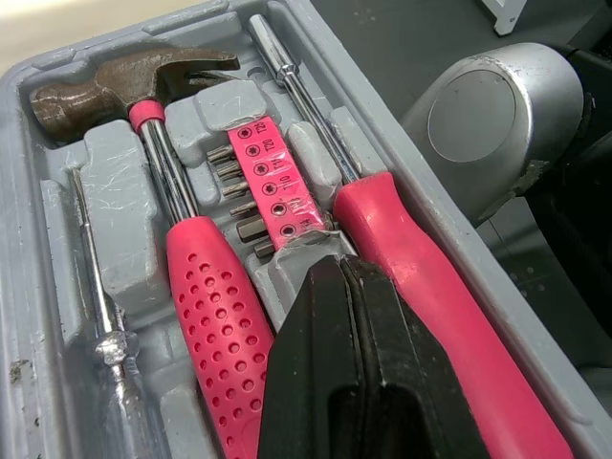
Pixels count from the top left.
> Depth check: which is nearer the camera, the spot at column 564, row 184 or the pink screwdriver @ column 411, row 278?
the pink screwdriver @ column 411, row 278
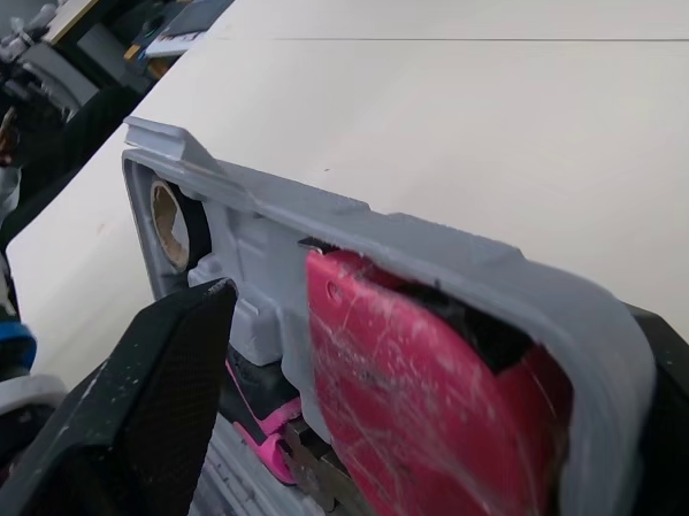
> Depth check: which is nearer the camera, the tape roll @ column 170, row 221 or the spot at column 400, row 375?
the spot at column 400, row 375
